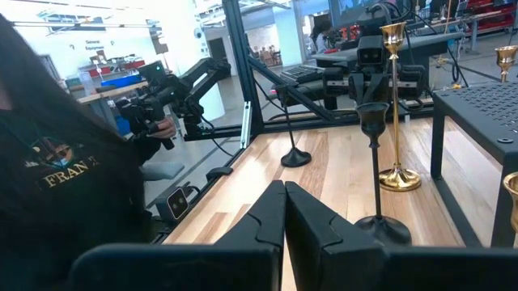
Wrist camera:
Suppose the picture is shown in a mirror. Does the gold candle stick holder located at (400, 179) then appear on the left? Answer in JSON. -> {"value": "yes"}
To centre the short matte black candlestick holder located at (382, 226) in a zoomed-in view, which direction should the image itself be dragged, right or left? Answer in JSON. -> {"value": "left"}
